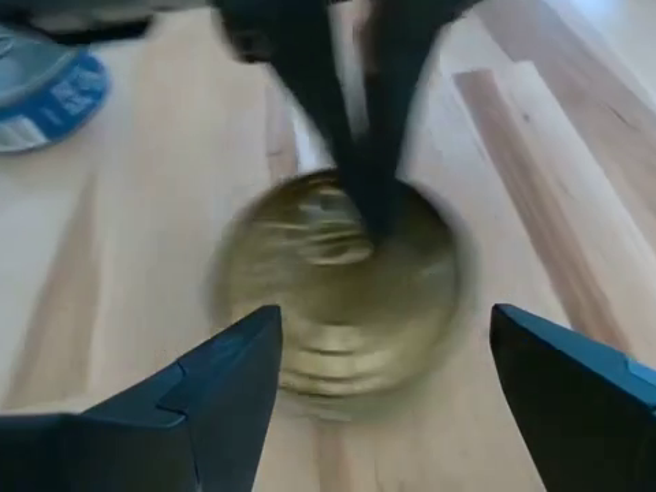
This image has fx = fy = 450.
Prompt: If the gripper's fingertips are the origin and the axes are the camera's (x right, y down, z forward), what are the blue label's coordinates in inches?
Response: (-7.0, -3.1, 4.4)

